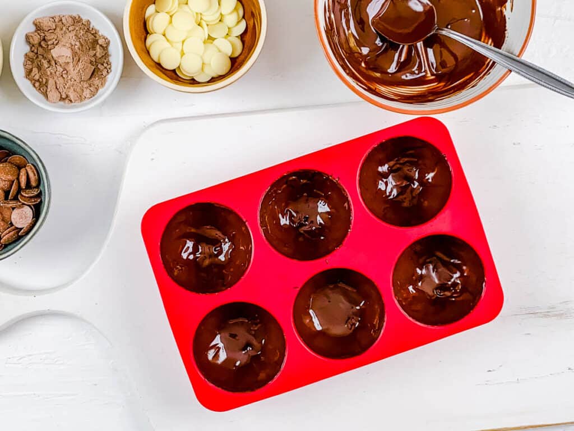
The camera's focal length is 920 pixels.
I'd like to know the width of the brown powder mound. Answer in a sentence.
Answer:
The physical width of the brown powder mound comes out to 6.9 centimetres.
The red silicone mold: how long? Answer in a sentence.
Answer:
Measured end to end, the red silicone mold is approximately 25.1 centimetres.
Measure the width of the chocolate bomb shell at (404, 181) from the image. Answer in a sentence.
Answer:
Side to side, the width of the chocolate bomb shell at (404, 181) is about 7.1 centimetres.
